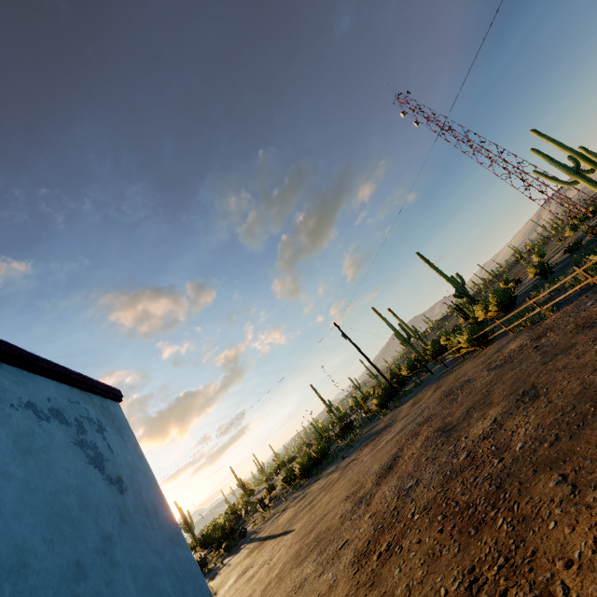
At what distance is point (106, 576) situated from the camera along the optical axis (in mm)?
2838

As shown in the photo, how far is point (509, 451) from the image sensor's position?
4.69 metres

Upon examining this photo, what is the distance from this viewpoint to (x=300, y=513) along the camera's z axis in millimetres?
13992

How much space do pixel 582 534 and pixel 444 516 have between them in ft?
7.55

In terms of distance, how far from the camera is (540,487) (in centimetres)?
351

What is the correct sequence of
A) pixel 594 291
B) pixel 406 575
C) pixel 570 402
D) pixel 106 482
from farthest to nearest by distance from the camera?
pixel 594 291, pixel 570 402, pixel 406 575, pixel 106 482

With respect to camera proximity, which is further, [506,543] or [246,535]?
[246,535]

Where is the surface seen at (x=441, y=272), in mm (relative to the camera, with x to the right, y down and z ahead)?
(14705, -2635, 30656)

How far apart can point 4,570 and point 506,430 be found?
6.68 m

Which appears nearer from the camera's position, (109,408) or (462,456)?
(109,408)

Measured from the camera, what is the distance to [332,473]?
1748 centimetres

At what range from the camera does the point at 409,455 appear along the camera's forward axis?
8414 mm

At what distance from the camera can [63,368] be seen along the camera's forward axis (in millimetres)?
4348

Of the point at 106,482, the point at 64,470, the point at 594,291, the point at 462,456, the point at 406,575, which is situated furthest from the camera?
the point at 594,291

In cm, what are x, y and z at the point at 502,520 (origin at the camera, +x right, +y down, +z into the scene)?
(240, 261, 352)

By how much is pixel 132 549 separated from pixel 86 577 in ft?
2.94

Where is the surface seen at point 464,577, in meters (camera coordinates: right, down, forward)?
(1.79, 3.03, 3.23)

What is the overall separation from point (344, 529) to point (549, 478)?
567 centimetres

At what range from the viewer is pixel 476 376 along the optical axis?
1174 centimetres

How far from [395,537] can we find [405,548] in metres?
0.54

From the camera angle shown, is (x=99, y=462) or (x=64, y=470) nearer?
(x=64, y=470)

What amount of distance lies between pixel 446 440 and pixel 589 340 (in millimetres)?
3730

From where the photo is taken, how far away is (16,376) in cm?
344
